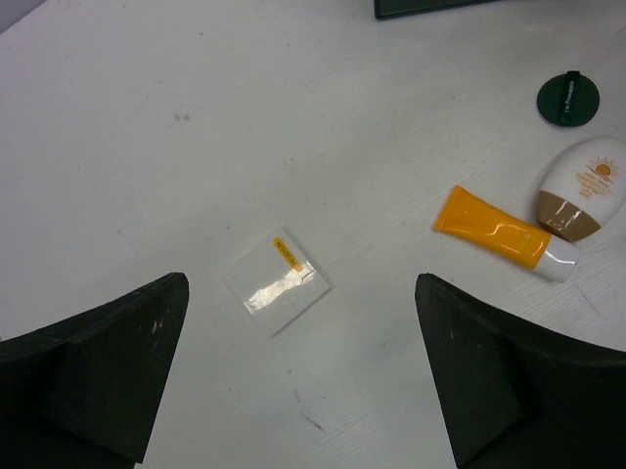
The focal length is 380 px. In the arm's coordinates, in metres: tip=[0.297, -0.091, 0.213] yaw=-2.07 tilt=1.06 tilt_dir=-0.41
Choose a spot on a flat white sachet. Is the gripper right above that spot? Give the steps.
Flat white sachet: at (280, 285)
Spot straight below the gripper: (347, 293)
Error right in the image: about -0.062 m
Error up in the image: about 0.007 m
Image right, in the arm's axes = (cos(yaw), sin(yaw)) = (cos(-2.07), sin(-2.07)) = (-0.479, -0.878)
Image up, in the arm's axes = (-sin(yaw), cos(yaw)) = (0.878, -0.479)
Move = error right * image right + error up * image up = -0.062 * (-0.479, -0.878) + 0.007 * (0.878, -0.479) = (0.036, 0.051) m
Target = tip + move = (0.297, -0.091) + (0.036, 0.051) = (0.333, -0.040) m
Distance to move = sqrt(0.036^2 + 0.051^2) = 0.062 m
Lined up (within 0.02 m)? 0.062 >= 0.02, so no
